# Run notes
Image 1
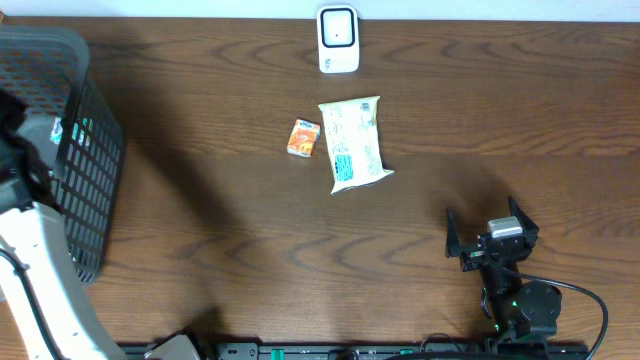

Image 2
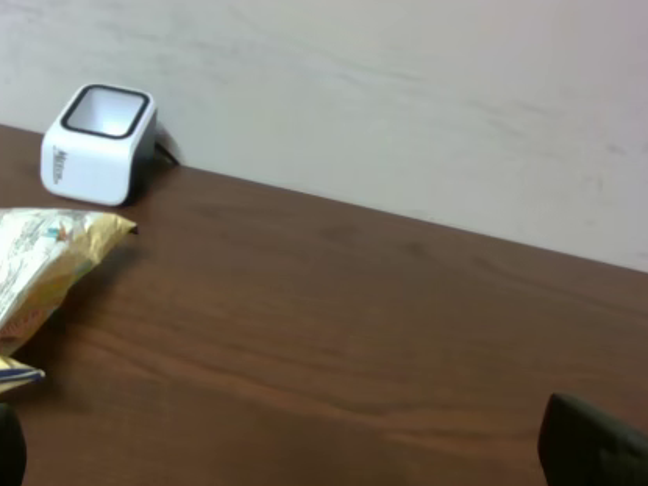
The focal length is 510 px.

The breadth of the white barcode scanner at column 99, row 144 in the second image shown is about eleven centimetres.
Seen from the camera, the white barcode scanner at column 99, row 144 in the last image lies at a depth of forty-eight centimetres.
